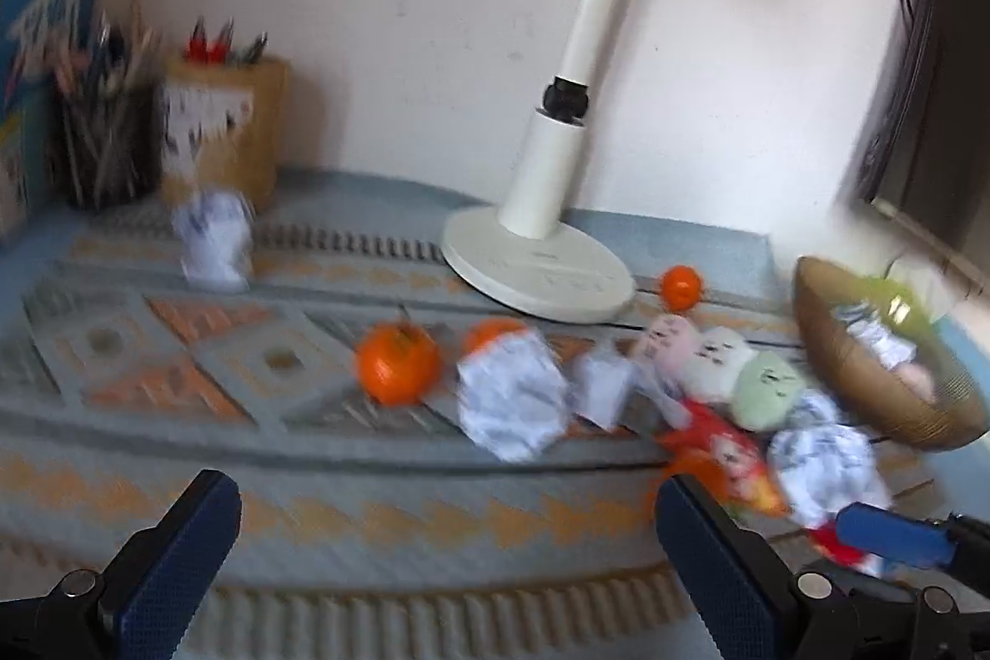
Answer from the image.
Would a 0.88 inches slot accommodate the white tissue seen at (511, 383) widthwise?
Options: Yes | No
No
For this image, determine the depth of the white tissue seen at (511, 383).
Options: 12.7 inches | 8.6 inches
8.6 inches
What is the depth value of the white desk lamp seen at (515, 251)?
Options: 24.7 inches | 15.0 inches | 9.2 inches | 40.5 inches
15.0 inches
